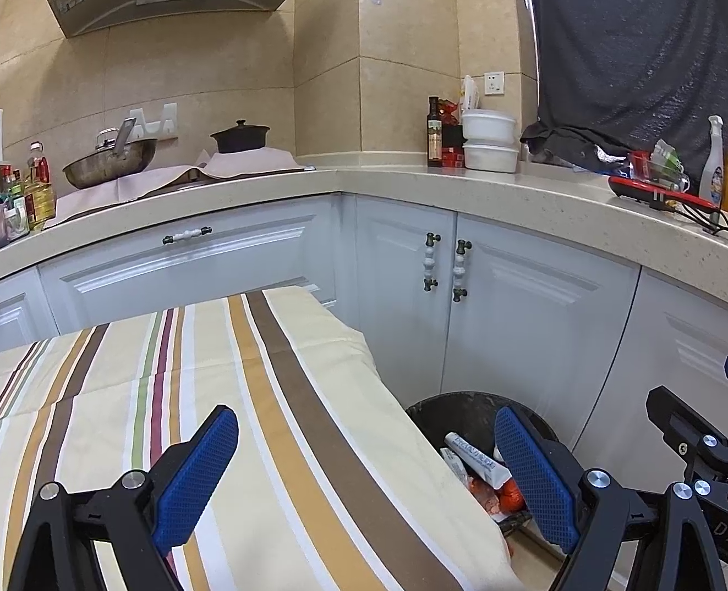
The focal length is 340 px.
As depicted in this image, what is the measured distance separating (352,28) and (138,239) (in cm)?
86.6

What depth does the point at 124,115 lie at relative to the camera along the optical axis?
87.6 cm

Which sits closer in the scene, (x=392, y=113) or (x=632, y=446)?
(x=632, y=446)

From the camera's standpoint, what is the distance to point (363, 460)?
9.36 inches

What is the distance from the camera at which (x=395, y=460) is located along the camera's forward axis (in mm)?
237

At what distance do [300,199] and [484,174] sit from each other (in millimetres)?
509

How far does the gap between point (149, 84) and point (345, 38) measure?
724 millimetres

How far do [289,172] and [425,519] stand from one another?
807 mm

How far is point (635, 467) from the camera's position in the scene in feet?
1.175

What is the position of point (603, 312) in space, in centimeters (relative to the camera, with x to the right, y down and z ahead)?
(33.9, 1.9, 39.5)

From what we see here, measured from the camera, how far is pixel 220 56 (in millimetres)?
998

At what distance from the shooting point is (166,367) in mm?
354

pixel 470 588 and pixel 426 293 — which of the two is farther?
pixel 426 293

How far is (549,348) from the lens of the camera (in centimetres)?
48.7

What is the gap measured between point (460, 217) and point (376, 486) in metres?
0.491

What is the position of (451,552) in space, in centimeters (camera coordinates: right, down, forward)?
(5.4, 15.8, 16.1)

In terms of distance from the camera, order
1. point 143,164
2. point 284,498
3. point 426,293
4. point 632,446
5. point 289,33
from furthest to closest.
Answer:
point 289,33 > point 143,164 > point 426,293 > point 632,446 > point 284,498

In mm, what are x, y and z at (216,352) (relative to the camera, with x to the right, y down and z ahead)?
(-180, 67, 382)

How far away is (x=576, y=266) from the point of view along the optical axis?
41.8cm

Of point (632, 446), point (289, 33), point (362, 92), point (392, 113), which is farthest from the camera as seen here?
point (289, 33)

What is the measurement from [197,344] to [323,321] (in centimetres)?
17.2

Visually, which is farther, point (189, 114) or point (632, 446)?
point (189, 114)

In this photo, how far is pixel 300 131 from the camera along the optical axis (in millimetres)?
1255
